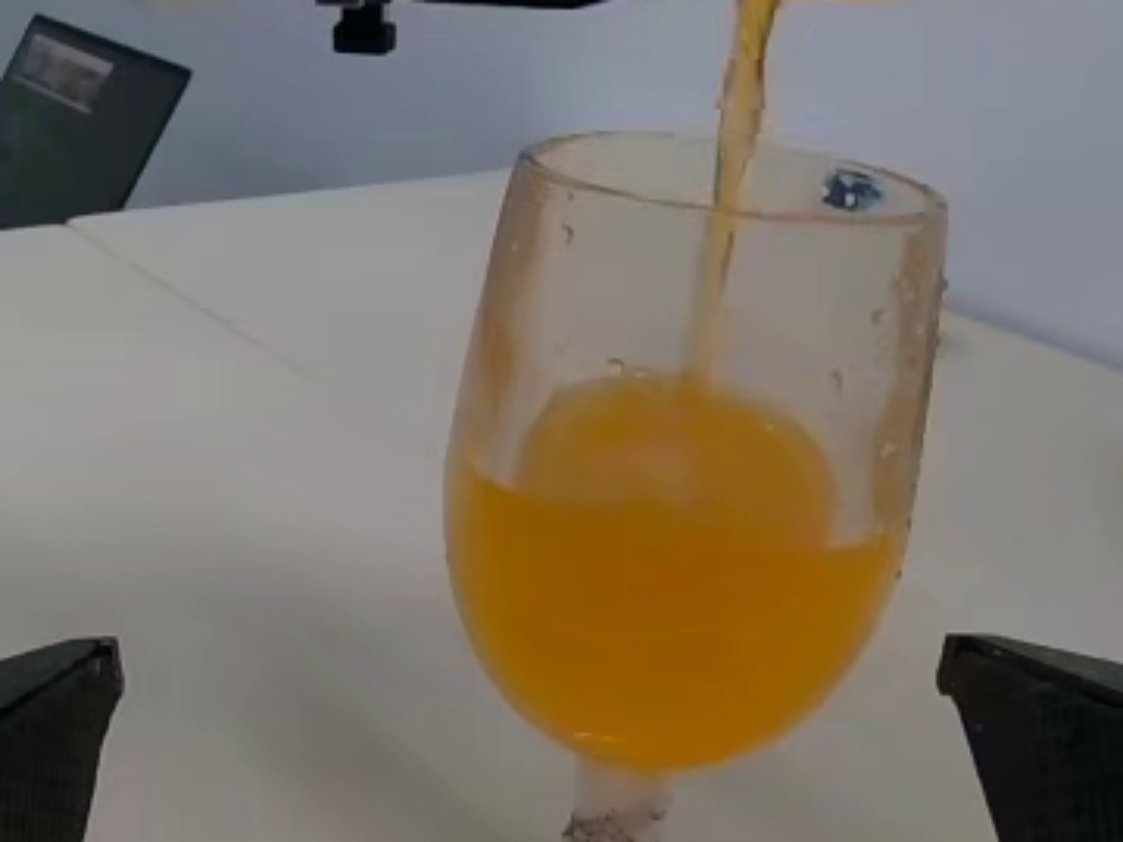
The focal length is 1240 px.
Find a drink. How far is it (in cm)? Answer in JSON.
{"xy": [662, 603], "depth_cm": 16.8}
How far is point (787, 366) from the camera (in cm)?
15.8
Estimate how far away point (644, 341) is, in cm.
16.0
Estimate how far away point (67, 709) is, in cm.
9.0
